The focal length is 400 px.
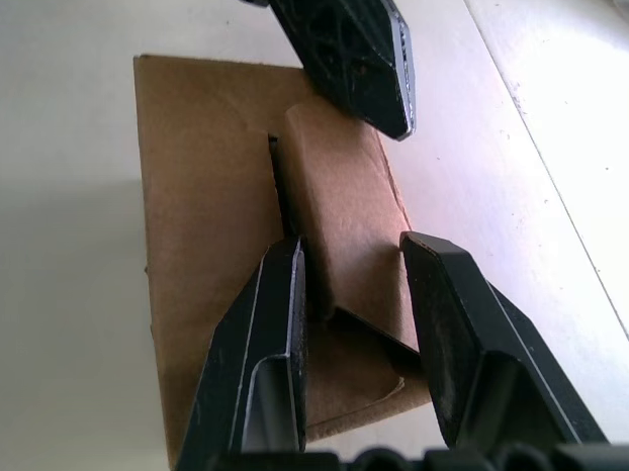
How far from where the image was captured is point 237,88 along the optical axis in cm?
11.1

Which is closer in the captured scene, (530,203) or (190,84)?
(190,84)

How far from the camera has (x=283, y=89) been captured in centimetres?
11.5

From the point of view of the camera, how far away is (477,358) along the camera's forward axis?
2.40 inches

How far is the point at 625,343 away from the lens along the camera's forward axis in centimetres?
18.7

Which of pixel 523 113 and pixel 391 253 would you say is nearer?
pixel 391 253

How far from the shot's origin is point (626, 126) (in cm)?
27.8

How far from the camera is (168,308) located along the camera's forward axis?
84 millimetres

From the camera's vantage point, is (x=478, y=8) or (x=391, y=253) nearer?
(x=391, y=253)

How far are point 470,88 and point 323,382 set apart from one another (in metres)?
0.22

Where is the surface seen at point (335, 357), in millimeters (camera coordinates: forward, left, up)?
(90, -5, -28)

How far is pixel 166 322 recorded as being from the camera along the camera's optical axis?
0.272 feet

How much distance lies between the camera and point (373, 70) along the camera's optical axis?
0.331 feet

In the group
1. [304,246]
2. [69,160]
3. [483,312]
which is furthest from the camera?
[69,160]

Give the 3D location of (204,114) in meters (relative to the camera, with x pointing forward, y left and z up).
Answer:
(0.106, 0.030, 0.033)

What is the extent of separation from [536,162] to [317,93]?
0.573 feet

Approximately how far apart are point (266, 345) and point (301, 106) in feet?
0.24

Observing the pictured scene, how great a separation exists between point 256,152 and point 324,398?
0.06 meters

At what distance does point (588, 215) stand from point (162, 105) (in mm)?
232

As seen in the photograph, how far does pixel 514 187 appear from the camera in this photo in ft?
0.71

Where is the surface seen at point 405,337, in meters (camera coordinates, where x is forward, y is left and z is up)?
(0.090, -0.021, -0.023)

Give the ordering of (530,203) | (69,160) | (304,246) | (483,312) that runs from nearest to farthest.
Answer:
(483,312) → (304,246) → (69,160) → (530,203)
